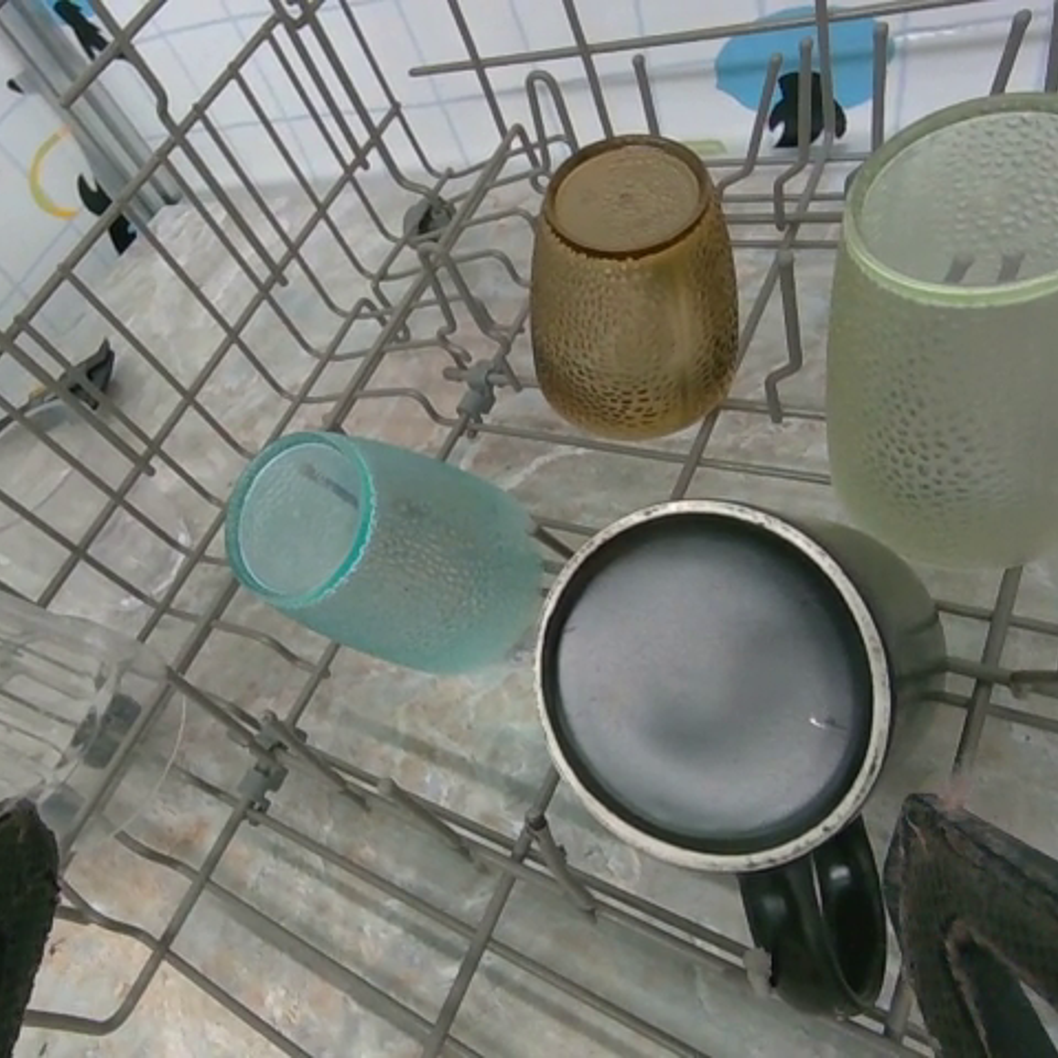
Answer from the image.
If the dark mug were nudged slightly to the left from the camera's view, would the dark mug and the pale green cup located at (992,331) end up closer together or further apart?
Answer:
further apart
A hand reaching in from which edge of the photo is more likely to knock the dark mug, left or right?
Answer:
right
To pass between the amber cup located at (629,287) and the pale green cup located at (992,331) without going around either, which side of the pale green cup located at (992,331) should the fingers skim past, left or right?
Answer:
left
Which edge of the image, left or right, should be trimmed inward to remove the amber cup located at (629,287) while keeping the light blue cup located at (384,552)?
Answer:
right
If a loop walks image rows from top to bottom, which of the pale green cup located at (992,331) or the dark mug does it hit last?
Answer:
the dark mug
